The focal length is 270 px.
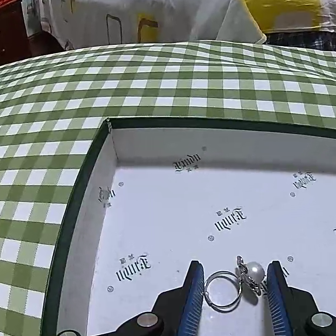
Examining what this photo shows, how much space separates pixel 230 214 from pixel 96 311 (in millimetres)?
89

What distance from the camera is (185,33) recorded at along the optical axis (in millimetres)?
433

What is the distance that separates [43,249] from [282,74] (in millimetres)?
252

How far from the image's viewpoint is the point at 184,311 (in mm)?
76

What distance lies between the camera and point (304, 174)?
0.160m

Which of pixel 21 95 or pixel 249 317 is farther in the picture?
pixel 21 95

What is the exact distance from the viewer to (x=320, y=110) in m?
0.207

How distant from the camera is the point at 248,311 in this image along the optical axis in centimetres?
10.8

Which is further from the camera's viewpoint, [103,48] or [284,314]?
[103,48]

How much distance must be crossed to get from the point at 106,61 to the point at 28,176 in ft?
0.542

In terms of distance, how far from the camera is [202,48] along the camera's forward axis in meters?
0.315

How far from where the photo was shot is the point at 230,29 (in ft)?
1.165

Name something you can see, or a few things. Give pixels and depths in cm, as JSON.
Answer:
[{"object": "shallow white-lined box", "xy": [278, 129], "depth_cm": 14.8}, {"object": "pearl", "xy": [223, 290], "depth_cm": 11.7}]

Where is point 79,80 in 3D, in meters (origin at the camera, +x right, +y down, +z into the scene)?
(-0.097, -0.092, 0.263)

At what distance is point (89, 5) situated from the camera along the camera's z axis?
28.38 inches

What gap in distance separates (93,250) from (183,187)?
6.4cm

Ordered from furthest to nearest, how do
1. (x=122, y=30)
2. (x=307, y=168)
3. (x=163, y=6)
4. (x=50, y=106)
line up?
(x=122, y=30), (x=163, y=6), (x=50, y=106), (x=307, y=168)

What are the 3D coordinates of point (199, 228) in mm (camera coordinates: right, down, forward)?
(17, 32, 141)
